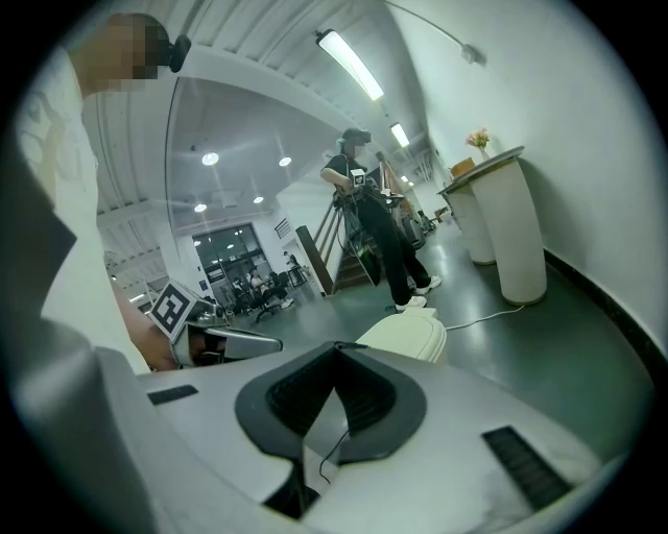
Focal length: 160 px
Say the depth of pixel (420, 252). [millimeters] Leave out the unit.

2606

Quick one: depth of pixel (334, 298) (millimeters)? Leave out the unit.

2576

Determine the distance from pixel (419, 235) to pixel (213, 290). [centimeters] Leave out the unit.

776.8

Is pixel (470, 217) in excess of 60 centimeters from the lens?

yes

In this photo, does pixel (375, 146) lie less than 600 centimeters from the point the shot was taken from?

yes

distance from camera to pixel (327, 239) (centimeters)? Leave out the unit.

323.9

